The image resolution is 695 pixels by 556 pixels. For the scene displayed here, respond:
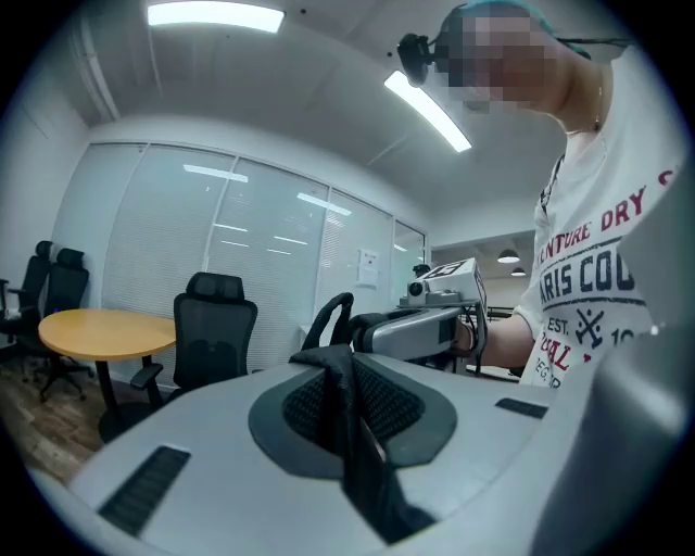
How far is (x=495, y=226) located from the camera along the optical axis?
195.8 cm

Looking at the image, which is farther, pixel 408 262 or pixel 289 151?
pixel 408 262

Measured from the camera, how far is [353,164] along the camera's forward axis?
78.29 inches

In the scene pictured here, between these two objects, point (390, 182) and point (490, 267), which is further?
point (490, 267)

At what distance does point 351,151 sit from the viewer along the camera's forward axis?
1.975 meters

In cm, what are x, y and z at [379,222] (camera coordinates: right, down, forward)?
(44.6, -75.6, 218.3)

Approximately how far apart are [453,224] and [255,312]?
313.6 centimetres

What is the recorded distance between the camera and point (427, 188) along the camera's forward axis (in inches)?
99.47

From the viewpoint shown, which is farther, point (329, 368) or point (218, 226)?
point (218, 226)

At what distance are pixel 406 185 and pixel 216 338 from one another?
3188 millimetres

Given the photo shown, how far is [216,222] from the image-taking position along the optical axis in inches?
46.98

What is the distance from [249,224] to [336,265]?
38.14 inches

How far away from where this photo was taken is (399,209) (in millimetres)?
2404

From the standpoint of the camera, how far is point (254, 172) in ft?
4.480

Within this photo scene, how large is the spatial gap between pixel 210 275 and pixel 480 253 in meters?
4.001

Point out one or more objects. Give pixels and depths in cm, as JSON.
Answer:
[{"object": "chair", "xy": [213, 336], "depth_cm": 76.8}]

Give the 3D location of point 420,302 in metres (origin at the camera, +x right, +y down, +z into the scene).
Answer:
(0.092, 0.033, 0.194)

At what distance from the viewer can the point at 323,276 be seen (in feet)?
5.566
